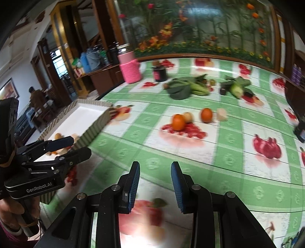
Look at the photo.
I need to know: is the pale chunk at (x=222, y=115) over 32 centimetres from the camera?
no
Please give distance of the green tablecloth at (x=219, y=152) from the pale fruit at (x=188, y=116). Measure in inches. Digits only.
3.7
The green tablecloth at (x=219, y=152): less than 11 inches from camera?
yes
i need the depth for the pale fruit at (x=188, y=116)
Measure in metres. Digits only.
0.232
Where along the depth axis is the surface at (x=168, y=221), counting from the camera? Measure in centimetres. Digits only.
12.6
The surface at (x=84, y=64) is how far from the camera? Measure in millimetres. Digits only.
1274
